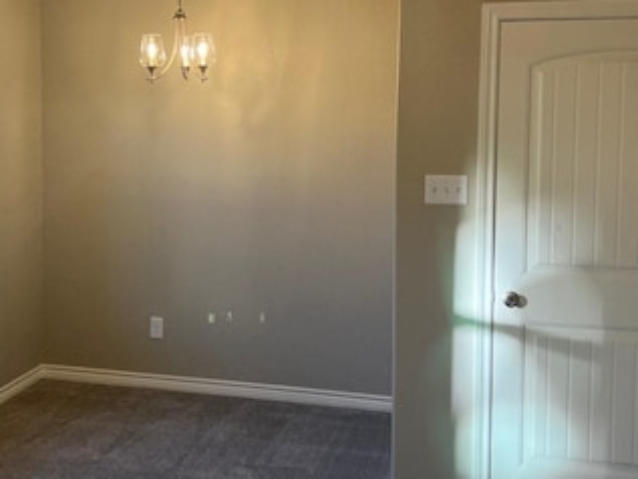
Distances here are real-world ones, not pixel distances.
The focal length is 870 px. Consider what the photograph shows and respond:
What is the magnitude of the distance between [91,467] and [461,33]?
7.92 feet

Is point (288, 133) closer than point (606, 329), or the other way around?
point (606, 329)

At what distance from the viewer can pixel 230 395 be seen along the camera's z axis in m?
4.88

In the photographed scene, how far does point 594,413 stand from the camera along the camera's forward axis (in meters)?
3.49

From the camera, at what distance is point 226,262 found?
15.8 ft

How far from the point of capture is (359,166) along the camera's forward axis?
15.1ft

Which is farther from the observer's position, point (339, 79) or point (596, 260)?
point (339, 79)

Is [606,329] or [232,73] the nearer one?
[606,329]

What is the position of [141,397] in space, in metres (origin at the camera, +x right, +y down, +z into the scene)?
(-0.99, 0.87, 4.80)

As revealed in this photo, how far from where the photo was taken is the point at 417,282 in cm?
352

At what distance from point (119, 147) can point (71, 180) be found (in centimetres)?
36

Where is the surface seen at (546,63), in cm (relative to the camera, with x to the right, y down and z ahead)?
(84, -66, 332)

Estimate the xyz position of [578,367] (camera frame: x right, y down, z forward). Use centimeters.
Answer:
(97, 47, 347)

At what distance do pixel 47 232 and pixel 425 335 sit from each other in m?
2.47

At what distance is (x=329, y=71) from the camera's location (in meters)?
4.56

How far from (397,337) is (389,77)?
1562 millimetres

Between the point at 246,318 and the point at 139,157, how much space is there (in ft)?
3.54

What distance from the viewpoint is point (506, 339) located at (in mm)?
3495

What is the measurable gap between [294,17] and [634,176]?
199cm

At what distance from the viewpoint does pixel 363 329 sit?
473 cm

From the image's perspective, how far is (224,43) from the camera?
462 centimetres
